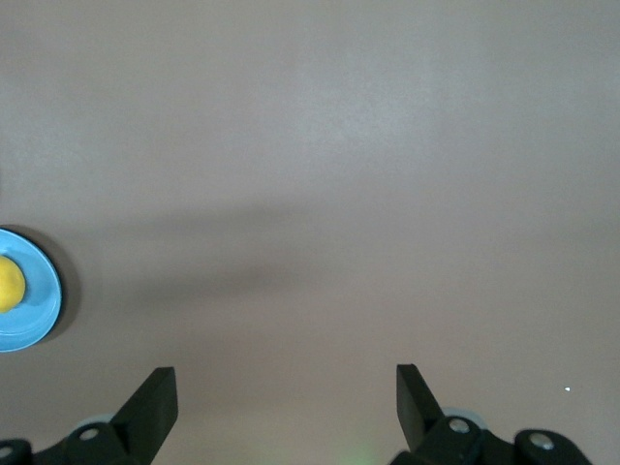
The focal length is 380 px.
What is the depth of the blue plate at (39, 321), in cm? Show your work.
Physical size: about 16.3 cm
Opposite edges: (30, 242), (30, 345)
Size in the image = 345 - 242 = 103 px
Distance from the camera = focal length * physical size / size in the image = 380 * 16.3 / 103 = 60.1 cm
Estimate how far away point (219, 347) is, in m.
0.610
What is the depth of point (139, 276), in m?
0.584
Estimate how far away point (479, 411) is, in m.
0.648
